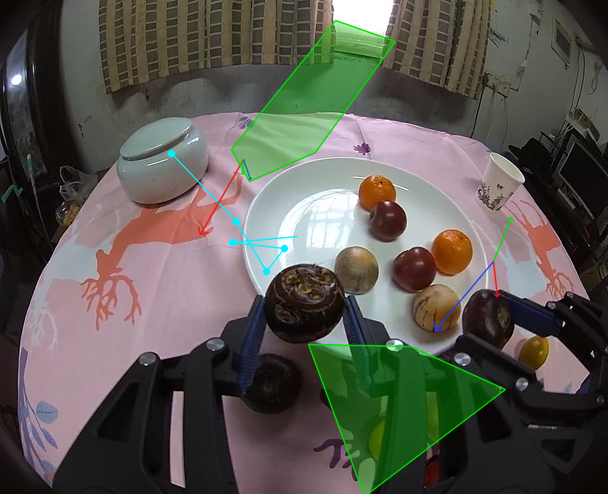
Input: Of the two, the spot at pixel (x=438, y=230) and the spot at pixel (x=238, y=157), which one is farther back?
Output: the spot at pixel (x=238, y=157)
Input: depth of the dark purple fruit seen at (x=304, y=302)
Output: 0.106 meters
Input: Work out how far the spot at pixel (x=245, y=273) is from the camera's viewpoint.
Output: 0.208 meters
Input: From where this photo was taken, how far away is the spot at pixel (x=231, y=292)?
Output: 0.195 meters
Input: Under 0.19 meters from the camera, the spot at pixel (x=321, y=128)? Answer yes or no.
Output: no
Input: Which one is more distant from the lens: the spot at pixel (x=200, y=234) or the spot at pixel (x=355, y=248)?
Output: the spot at pixel (x=200, y=234)
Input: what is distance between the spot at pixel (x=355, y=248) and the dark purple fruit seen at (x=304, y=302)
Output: 0.101 meters
